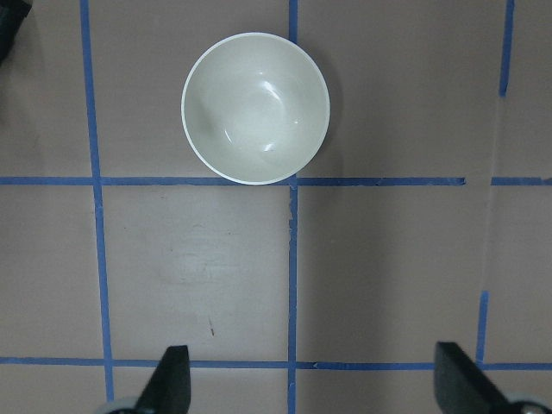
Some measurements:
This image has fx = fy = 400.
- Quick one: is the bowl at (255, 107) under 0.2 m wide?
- Yes.
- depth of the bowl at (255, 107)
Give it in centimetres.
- 47.1 cm.
